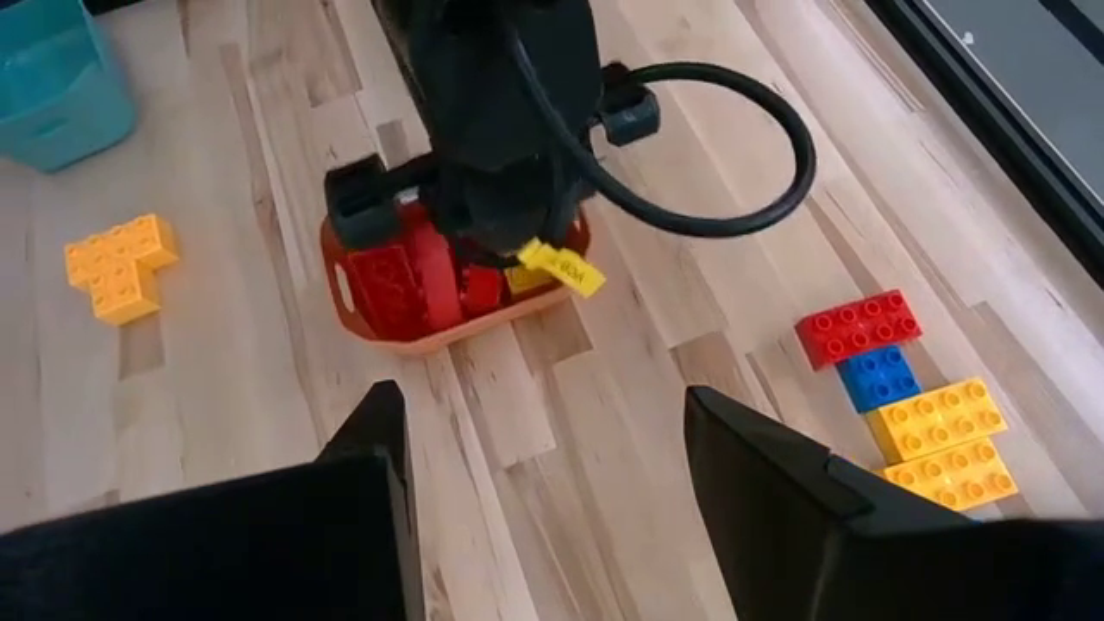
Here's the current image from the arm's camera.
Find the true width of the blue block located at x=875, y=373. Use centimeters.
3.7
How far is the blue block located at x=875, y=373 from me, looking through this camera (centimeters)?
32.9
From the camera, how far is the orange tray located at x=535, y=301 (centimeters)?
34.7
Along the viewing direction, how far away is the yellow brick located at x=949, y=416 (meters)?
0.317
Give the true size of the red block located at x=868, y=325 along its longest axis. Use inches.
2.6
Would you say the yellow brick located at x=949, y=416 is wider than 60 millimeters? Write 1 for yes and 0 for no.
0
